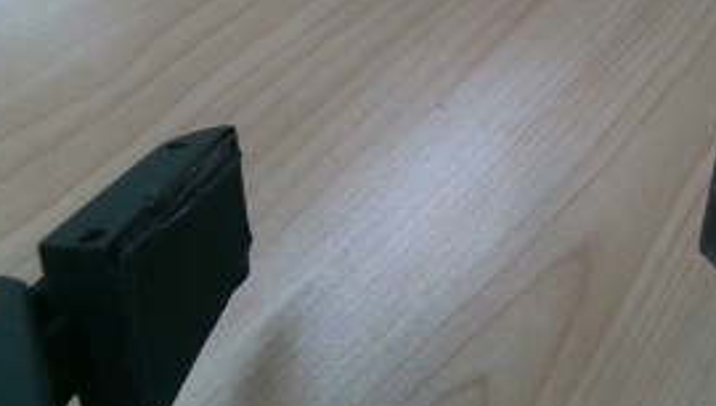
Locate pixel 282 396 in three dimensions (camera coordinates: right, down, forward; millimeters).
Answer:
(-15, 39, 121)

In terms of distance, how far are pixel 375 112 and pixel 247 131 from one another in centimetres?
3.3

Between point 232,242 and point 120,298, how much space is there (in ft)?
0.097

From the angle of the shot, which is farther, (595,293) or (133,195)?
(595,293)

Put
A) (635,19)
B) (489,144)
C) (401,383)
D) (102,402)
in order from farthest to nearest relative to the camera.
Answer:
(635,19) → (489,144) → (401,383) → (102,402)

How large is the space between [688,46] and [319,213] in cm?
12.7

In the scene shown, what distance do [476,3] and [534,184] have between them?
0.068 metres

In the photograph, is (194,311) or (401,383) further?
(401,383)

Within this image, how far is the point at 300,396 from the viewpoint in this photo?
12.1 centimetres

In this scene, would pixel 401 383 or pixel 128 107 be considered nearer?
pixel 401 383

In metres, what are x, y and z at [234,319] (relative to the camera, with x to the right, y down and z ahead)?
(-0.026, 0.025, 0.129)

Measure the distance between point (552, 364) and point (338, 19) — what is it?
11.5 centimetres

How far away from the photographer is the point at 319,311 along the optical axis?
0.129 m

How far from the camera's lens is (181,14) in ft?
0.576

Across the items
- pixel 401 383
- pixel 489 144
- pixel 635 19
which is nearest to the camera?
pixel 401 383

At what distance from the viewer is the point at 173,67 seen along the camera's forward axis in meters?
0.165

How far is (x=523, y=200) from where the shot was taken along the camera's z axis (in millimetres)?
141

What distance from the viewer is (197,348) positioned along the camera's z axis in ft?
0.291

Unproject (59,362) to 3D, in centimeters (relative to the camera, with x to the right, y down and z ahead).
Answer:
(-3.4, 1.8, 7.2)

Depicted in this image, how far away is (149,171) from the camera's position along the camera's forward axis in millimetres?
86

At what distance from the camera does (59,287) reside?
0.236 feet

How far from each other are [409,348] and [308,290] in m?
0.026

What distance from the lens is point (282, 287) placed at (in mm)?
133
